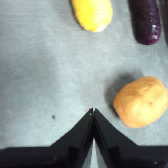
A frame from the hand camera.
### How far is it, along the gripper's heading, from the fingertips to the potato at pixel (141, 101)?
66 mm

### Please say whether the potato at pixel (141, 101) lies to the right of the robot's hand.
yes

